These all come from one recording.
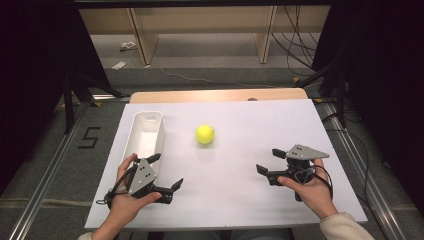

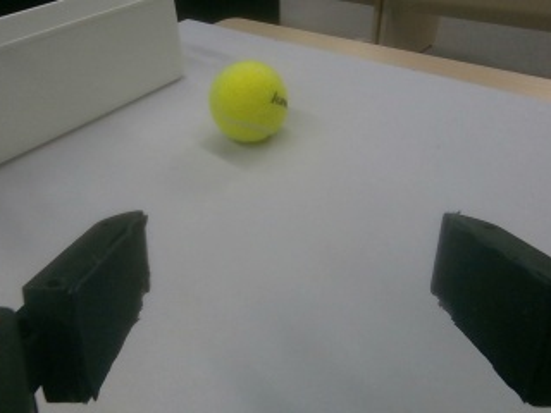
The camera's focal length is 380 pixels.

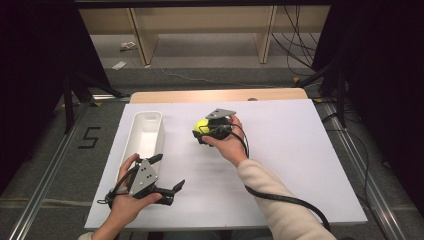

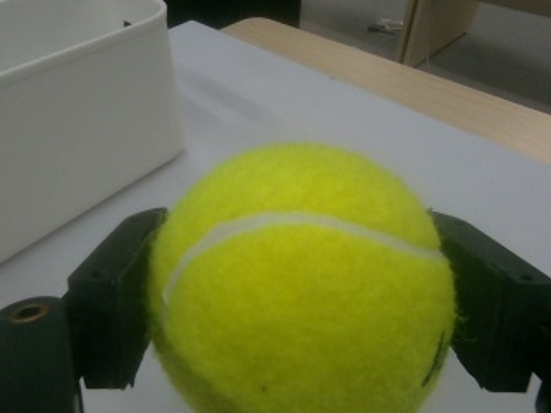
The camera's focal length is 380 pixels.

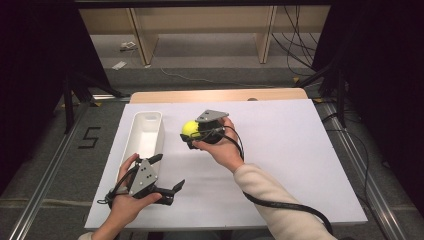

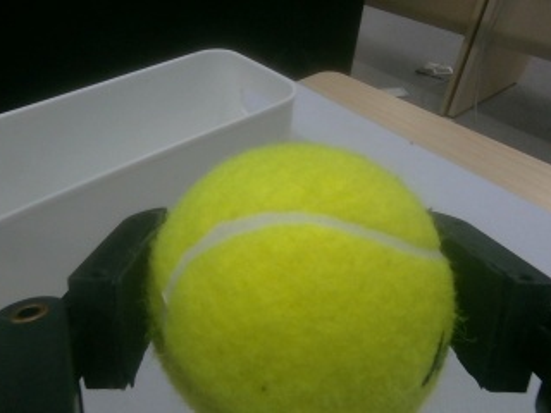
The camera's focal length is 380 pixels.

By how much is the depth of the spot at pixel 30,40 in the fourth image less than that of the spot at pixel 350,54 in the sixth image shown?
107.4 centimetres

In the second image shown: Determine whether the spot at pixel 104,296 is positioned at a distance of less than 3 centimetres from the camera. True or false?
false

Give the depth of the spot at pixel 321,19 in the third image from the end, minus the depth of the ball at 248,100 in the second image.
175.7 centimetres

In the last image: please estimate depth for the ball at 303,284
4.9 centimetres

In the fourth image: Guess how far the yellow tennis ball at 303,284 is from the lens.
4.9 centimetres

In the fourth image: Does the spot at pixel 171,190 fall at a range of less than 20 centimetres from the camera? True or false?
false

